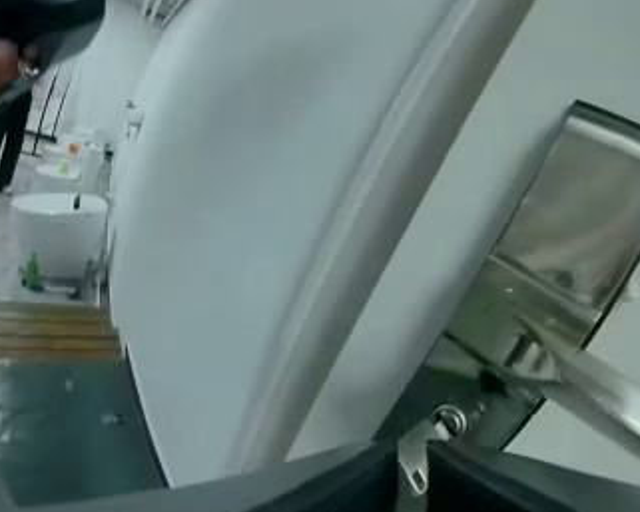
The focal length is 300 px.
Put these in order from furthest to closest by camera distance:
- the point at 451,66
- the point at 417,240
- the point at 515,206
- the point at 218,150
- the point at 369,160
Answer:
1. the point at 218,150
2. the point at 369,160
3. the point at 451,66
4. the point at 417,240
5. the point at 515,206

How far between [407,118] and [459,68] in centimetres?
6.2

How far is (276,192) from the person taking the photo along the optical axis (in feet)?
1.383

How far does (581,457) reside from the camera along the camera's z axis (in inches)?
3.65

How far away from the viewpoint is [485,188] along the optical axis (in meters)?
0.149

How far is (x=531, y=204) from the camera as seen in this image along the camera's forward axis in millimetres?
124

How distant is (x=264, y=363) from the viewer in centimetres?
37.1

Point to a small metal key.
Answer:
(405, 473)

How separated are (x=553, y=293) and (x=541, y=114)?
100mm

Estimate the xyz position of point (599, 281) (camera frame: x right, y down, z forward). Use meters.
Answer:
(0.119, 0.008, 0.095)

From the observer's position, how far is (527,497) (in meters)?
0.045

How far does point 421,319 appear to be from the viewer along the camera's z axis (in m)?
0.164

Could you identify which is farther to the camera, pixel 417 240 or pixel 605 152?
pixel 417 240

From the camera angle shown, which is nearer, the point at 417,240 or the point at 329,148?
the point at 417,240

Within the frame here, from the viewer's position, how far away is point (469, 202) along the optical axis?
15.5 cm

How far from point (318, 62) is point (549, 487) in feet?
1.712

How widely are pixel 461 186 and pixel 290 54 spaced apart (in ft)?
1.626

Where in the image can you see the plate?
(591,222)

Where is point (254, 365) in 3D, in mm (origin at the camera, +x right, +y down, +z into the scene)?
(-90, 141, 389)

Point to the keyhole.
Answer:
[445, 423]
